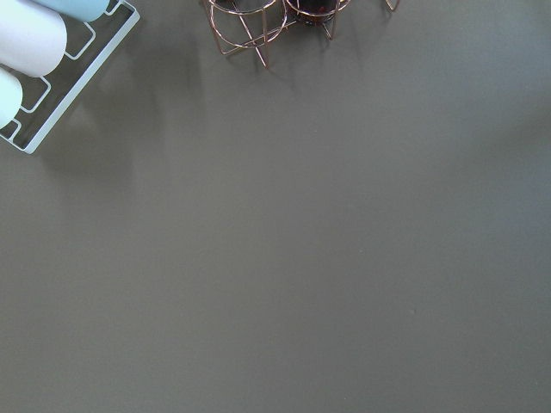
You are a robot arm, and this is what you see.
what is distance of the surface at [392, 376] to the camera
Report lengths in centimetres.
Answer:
43.0 centimetres.
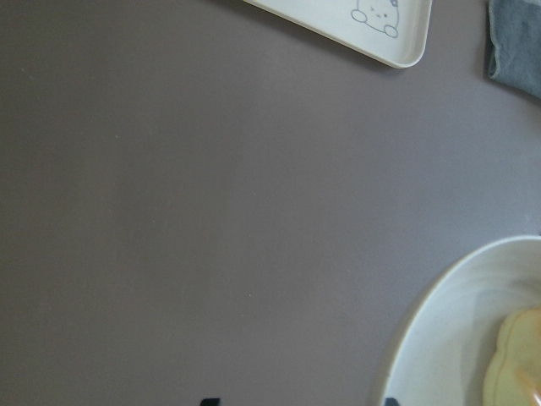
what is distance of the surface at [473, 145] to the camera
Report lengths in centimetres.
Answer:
45.2 centimetres.
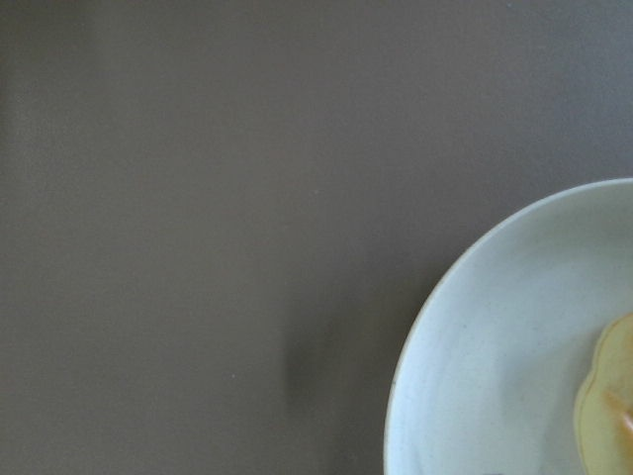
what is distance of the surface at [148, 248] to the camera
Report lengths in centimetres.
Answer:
18.8 centimetres.
